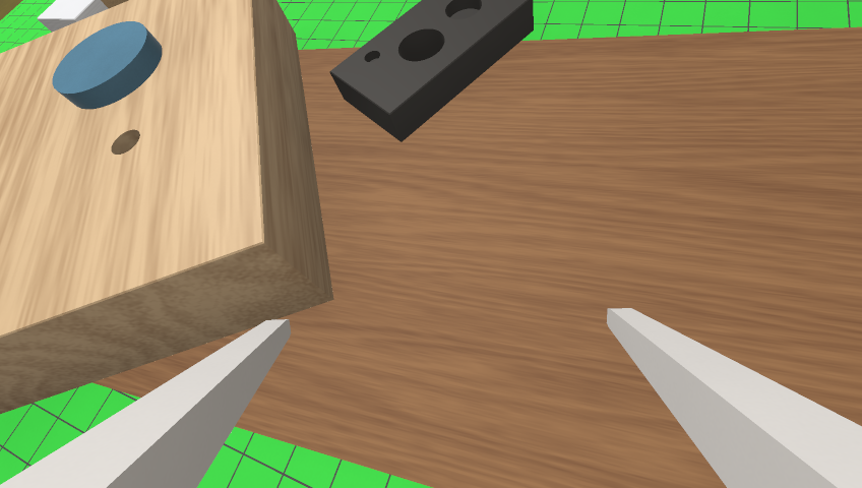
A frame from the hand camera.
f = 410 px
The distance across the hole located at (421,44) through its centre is 25 mm.
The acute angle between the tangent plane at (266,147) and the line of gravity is 0 degrees.
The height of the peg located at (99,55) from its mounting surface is 9 mm.
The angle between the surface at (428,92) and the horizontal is 90 degrees.
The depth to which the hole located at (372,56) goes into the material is 5 mm.
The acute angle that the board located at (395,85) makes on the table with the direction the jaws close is 41 degrees.
